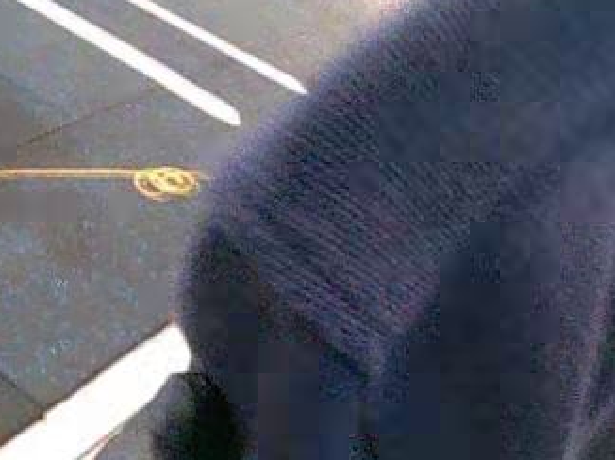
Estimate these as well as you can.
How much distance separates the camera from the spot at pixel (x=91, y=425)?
90.5 cm
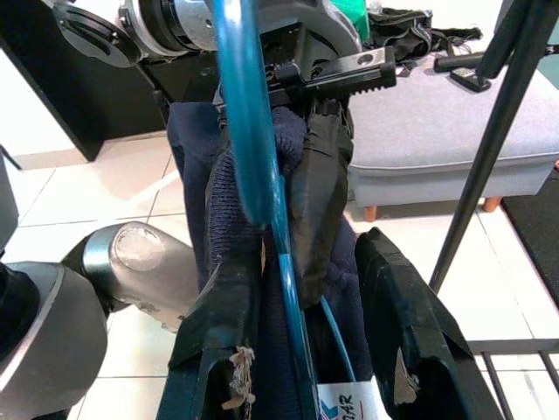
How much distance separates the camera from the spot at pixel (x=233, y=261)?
8.7 cm
